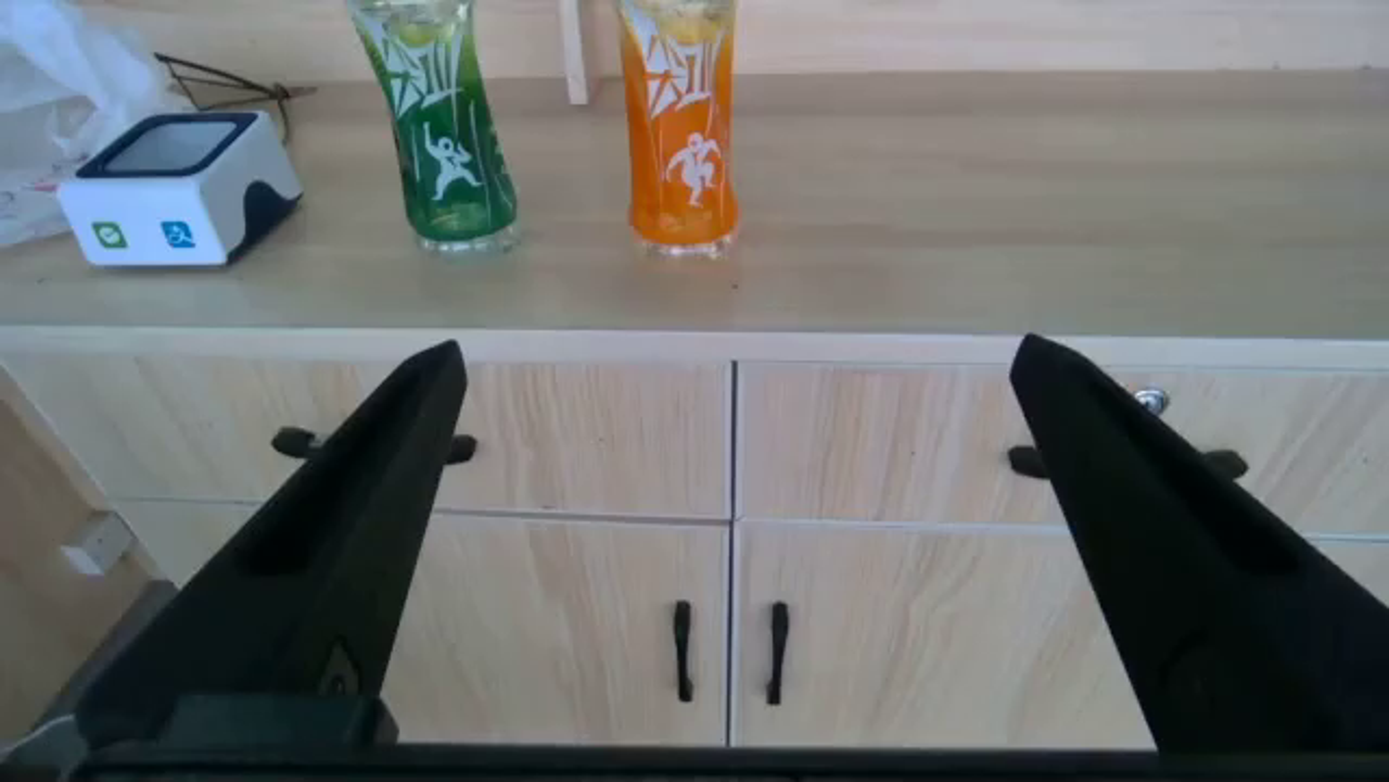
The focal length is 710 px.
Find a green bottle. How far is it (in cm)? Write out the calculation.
Position in the image: (445, 131)
Edges: (393, 132), (490, 109)
Span in pixels = sqrt((490 - 393)^2 + (132 - 109)^2) = 100 px
Physical span ≈ 5.6 cm
Distance = focal length * physical span / span in pixels = 710 * 5.6 / 100 = 39.8 cm
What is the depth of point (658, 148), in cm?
39.0
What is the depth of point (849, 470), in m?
0.397
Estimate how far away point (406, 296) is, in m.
0.431
